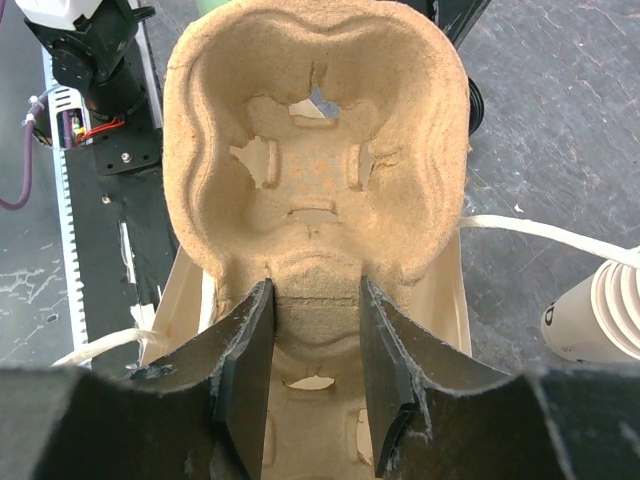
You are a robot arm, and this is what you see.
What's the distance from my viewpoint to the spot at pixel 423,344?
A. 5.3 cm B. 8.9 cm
B.
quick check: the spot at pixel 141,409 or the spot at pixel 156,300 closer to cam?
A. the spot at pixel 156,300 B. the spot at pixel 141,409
B.
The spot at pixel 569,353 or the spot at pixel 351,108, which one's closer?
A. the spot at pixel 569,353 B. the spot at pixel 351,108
B.
